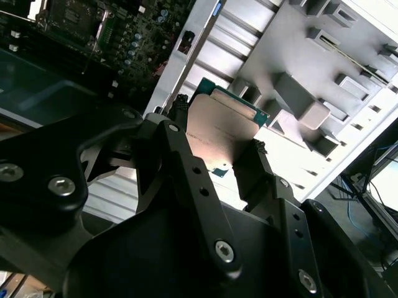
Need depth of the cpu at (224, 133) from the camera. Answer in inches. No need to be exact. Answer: 6 in
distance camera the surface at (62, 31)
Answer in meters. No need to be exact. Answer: 0.35 m
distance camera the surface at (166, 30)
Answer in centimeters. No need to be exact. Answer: 34 cm
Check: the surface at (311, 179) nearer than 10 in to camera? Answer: no
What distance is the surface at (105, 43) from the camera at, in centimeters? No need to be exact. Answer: 36 cm
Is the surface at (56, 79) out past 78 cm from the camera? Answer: no
